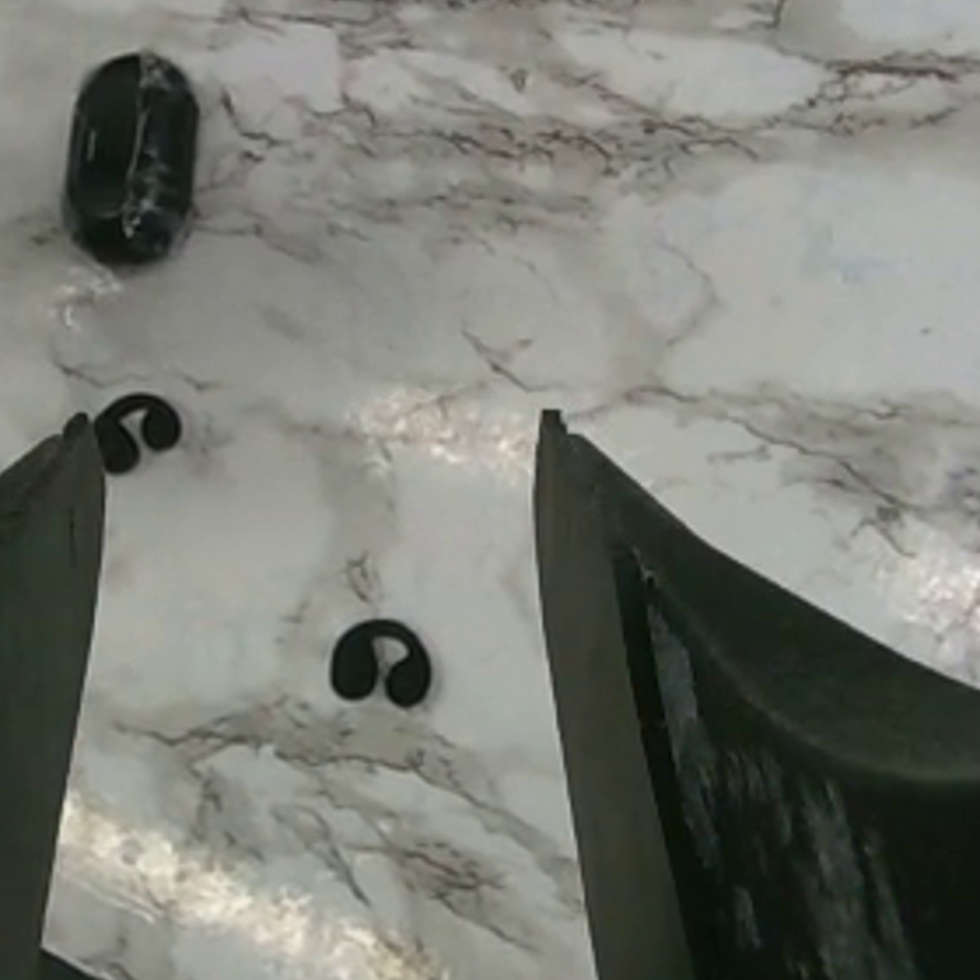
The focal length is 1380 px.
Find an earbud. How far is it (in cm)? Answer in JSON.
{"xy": [355, 666], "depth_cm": 36.3}
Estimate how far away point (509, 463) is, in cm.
37.4
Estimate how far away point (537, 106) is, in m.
0.403
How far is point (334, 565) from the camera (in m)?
0.378
